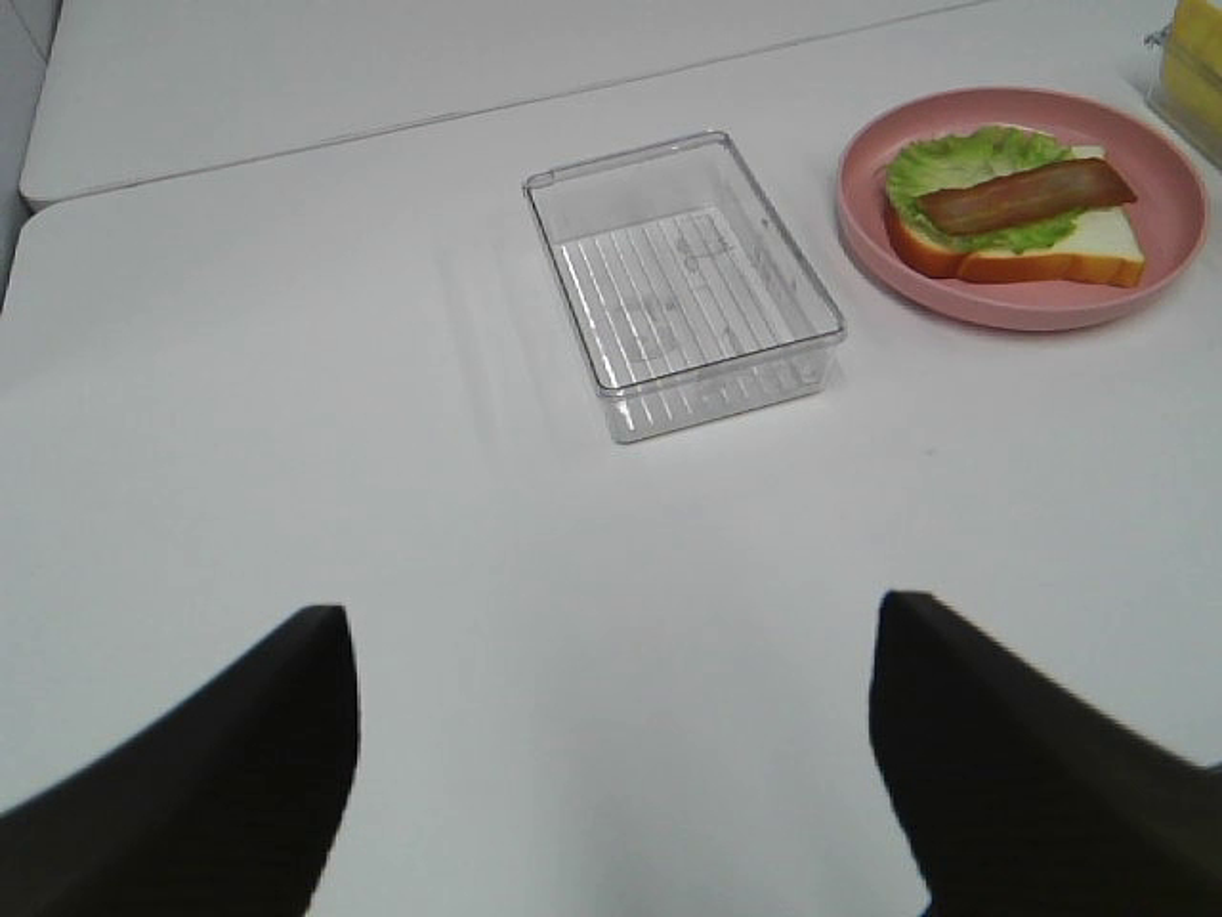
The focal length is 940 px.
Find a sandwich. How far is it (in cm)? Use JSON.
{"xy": [995, 205], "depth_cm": 55.1}
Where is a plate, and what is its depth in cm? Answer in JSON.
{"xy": [1169, 218], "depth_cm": 56.0}
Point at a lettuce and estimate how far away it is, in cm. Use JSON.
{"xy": [951, 161], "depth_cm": 59.0}
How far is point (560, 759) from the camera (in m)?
0.397
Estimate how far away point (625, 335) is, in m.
0.554
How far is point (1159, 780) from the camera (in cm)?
7.6
